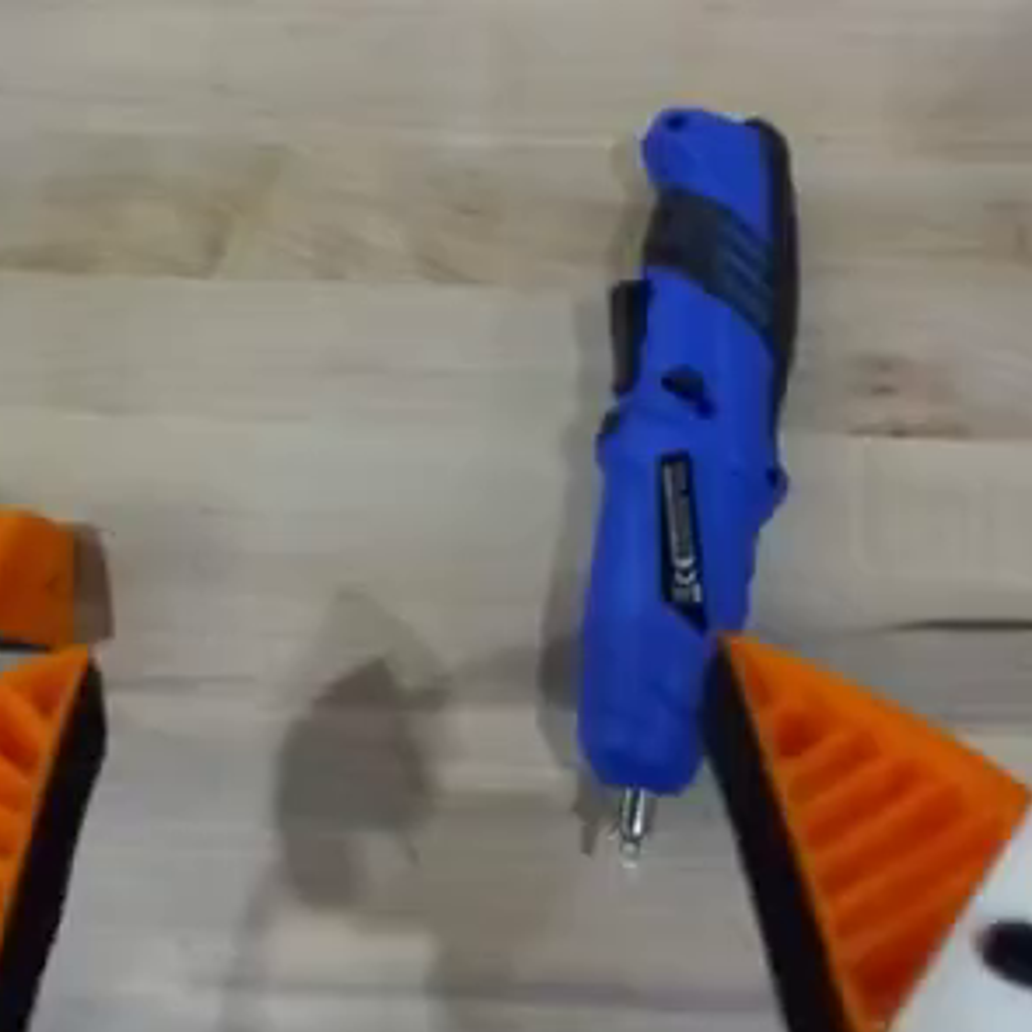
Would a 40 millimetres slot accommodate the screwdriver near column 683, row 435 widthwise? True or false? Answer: false
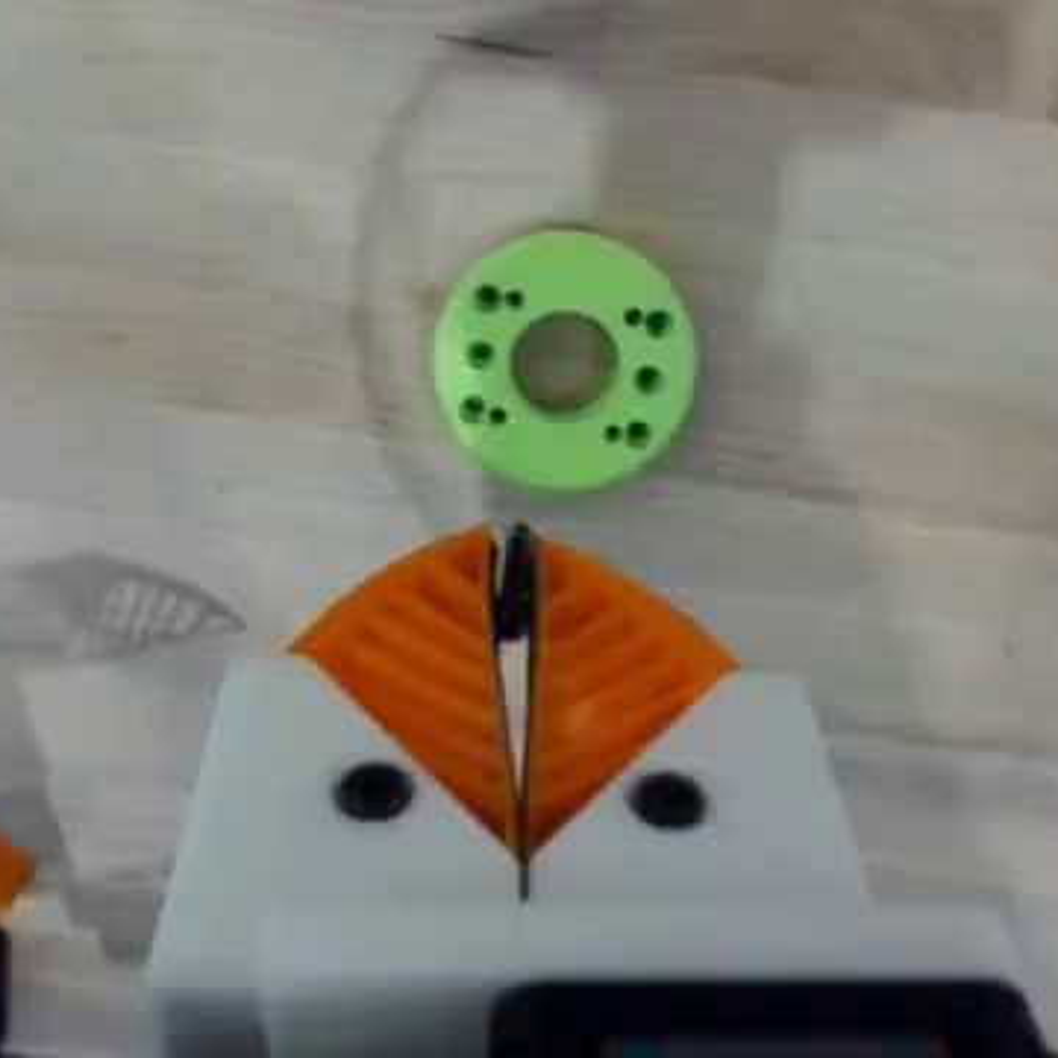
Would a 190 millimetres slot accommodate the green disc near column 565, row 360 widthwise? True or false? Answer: true
